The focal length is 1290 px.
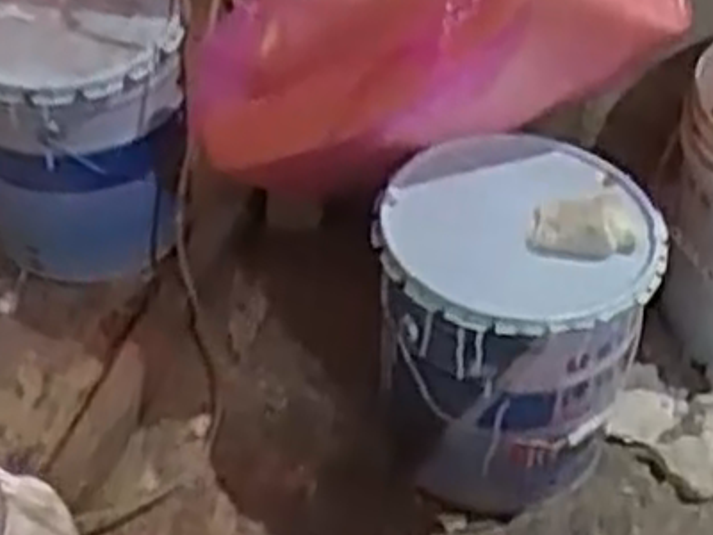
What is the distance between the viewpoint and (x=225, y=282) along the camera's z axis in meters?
1.746

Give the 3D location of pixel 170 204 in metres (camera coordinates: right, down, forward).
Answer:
(-0.243, -0.083, 1.705)

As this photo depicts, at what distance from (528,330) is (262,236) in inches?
21.42

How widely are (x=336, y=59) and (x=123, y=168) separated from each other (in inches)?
15.94

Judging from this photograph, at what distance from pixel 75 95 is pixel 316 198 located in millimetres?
317

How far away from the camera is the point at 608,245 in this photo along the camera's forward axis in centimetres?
133.2

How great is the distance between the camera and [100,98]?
5.180ft

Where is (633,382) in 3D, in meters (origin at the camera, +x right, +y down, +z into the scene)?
(0.354, 0.147, 1.641)

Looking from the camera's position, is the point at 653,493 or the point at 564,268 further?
the point at 653,493

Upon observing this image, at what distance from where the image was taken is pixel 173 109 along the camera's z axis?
1.665m

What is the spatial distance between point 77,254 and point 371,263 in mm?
398

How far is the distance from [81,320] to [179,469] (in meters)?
0.321

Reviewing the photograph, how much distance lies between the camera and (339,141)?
146.9 cm

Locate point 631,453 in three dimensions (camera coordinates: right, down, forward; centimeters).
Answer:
(33.0, 22.3, 154.2)

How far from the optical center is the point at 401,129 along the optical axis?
1.399 metres

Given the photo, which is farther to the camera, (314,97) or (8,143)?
(8,143)

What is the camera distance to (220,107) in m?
1.611

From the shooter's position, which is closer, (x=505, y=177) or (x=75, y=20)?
(x=505, y=177)

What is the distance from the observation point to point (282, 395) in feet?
5.401

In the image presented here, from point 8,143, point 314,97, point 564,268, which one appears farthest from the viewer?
point 8,143

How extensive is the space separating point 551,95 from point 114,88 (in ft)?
1.739

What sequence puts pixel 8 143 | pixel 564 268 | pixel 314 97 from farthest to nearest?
pixel 8 143 > pixel 314 97 > pixel 564 268

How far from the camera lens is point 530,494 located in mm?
1504
